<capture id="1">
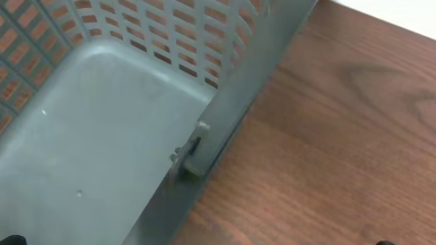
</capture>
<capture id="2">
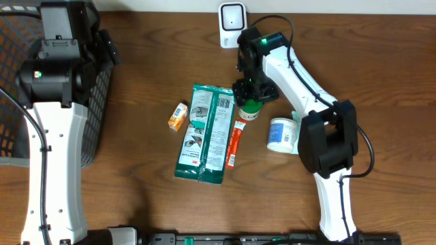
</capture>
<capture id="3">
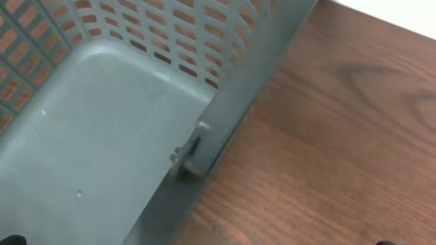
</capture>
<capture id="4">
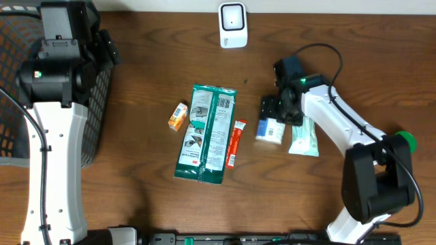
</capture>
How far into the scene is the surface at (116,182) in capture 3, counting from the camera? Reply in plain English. It's about 42.1cm away.
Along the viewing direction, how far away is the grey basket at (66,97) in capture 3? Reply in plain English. 45.1cm from the camera.
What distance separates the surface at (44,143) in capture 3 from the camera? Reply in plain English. 43.4cm.
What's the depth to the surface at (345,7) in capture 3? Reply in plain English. Its depth is about 52.4cm.
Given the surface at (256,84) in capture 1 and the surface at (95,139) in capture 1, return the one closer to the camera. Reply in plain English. The surface at (256,84) in capture 1 is nearer the lens.
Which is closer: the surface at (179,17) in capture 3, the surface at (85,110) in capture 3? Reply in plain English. The surface at (179,17) in capture 3 is nearer.
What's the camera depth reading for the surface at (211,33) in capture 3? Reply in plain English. Roughly 35.1cm from the viewpoint.
